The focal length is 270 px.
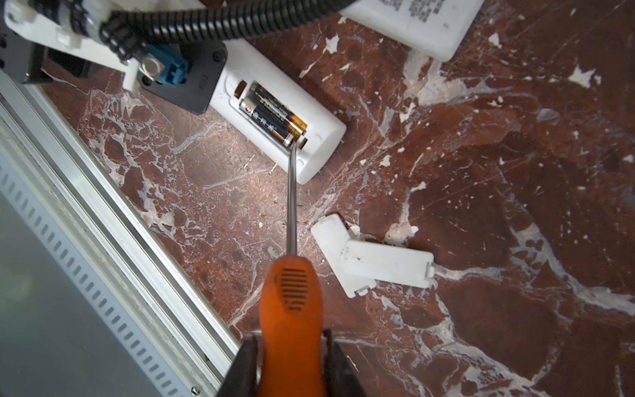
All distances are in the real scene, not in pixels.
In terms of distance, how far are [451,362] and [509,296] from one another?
0.07 meters

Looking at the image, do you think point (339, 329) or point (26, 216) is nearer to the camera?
point (339, 329)

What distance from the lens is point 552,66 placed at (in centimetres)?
17.1

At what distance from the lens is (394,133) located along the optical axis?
0.632ft

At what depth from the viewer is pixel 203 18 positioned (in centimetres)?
9.0

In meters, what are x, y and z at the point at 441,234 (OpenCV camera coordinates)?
(0.086, 0.024, 0.204)

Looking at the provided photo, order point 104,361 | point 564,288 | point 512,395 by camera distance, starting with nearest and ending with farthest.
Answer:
point 564,288 < point 512,395 < point 104,361

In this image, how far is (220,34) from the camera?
0.09 meters

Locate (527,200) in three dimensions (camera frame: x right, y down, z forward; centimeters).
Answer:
(13.2, 0.1, 19.0)

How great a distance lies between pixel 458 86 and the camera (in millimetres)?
180

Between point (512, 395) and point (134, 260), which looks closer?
point (512, 395)

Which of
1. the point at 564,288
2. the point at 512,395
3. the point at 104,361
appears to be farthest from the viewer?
the point at 104,361

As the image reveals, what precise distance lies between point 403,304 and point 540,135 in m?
0.14

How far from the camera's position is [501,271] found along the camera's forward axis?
0.669ft

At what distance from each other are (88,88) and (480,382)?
39.8 centimetres

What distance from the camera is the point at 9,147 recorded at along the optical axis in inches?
9.75

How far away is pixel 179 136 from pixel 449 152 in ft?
0.67

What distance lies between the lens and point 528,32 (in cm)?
16.9

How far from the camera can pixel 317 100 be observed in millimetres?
195

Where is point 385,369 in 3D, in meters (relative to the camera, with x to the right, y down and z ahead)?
(0.055, 0.134, 0.238)

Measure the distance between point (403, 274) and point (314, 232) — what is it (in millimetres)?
69

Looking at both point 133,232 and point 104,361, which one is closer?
point 133,232

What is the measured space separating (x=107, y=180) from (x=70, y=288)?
0.466 feet
